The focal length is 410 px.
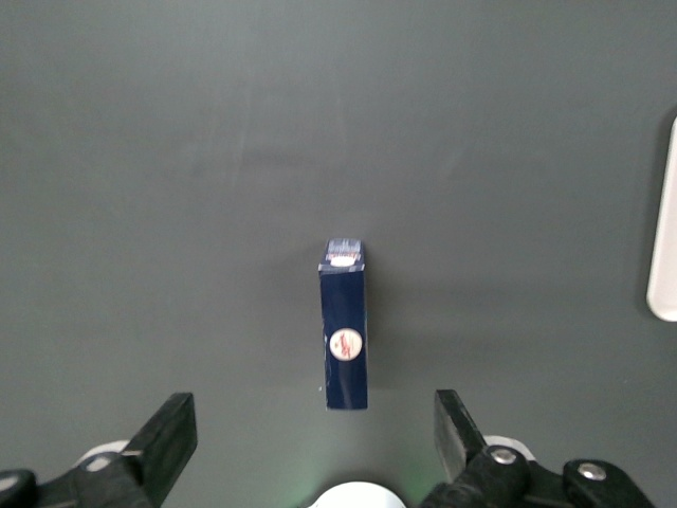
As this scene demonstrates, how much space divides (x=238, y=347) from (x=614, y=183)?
0.50 meters

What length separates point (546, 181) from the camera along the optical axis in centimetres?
47.8

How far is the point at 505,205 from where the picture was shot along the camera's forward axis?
0.49 meters

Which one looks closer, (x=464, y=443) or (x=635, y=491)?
(x=635, y=491)

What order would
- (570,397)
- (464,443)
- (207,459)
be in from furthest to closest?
1. (207,459)
2. (570,397)
3. (464,443)

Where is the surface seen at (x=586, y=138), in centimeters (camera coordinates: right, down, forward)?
(28.0, -13.9, 46.6)

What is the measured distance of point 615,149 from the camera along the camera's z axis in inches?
18.43

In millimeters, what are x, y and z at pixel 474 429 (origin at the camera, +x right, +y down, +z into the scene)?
(38, 49, 117)

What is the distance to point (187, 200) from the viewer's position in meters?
0.49

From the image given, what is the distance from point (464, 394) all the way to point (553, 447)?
152 millimetres

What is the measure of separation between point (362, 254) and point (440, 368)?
0.21 meters

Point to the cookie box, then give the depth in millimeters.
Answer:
(346, 337), 403 millimeters

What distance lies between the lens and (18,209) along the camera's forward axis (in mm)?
499

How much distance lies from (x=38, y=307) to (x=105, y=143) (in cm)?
23.7

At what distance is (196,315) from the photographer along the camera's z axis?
529mm

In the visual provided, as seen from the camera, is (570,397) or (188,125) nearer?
(188,125)

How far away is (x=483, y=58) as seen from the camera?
0.45 meters

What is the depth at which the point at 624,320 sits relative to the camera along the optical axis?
517 millimetres
